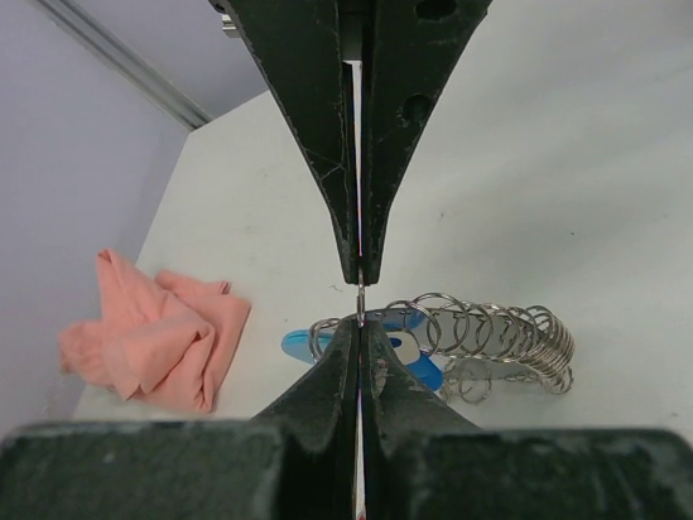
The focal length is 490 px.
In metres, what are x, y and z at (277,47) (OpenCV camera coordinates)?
(-0.014, -0.042, 0.099)

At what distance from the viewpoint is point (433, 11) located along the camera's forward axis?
0.300 feet

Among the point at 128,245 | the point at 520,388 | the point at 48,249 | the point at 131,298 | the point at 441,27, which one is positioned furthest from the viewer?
the point at 128,245

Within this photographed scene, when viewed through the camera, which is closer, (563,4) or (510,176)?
(510,176)

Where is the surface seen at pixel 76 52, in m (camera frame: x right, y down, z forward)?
(-0.396, -0.305, 0.738)

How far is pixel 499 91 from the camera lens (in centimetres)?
42.9

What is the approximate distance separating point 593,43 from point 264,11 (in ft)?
1.283

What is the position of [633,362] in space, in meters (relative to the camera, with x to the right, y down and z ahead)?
(0.156, 0.056, 0.258)

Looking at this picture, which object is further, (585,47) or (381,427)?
(585,47)

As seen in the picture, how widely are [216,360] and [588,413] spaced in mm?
319

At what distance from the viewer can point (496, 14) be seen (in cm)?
48.5

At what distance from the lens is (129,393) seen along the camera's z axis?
1.563 feet

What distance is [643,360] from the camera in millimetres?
256

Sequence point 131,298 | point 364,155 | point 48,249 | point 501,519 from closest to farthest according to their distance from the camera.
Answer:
point 501,519 < point 364,155 < point 131,298 < point 48,249

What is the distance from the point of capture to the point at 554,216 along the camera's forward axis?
33.3 cm

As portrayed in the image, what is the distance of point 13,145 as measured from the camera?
643mm

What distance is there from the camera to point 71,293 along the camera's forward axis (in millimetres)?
658

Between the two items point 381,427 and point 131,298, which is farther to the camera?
point 131,298

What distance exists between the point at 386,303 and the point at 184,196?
0.443 meters

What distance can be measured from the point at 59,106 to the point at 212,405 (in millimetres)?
508

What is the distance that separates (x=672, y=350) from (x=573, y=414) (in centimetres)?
6.2

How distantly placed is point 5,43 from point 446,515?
2.734 feet

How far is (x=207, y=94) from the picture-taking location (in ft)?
2.763
